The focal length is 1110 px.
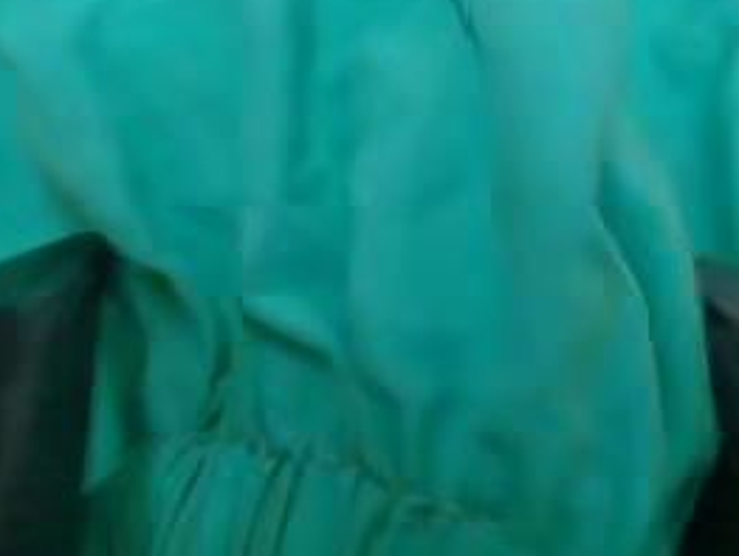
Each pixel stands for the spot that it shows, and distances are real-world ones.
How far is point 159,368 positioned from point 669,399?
0.133 ft

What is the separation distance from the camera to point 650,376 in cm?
7.6

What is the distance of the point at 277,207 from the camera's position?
3.47 inches

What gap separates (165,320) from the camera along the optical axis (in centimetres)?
9.3

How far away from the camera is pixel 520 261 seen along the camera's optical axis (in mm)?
78

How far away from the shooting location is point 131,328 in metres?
0.094

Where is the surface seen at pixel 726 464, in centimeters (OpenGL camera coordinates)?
(2.3, -1.2, -7.5)

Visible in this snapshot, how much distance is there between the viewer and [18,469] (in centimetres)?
6.7

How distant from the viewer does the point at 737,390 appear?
0.074m

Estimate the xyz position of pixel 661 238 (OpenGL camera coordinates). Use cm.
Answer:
(2.1, 0.3, -8.1)

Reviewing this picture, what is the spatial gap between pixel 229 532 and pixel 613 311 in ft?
0.106

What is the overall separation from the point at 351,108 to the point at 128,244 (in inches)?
0.86

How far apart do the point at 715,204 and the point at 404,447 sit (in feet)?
0.135

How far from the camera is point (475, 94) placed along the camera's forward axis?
8.3 cm

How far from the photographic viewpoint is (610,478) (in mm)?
76

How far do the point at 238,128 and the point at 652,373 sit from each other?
38 mm

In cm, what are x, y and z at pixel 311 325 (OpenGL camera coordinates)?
(-0.4, -0.3, -8.4)
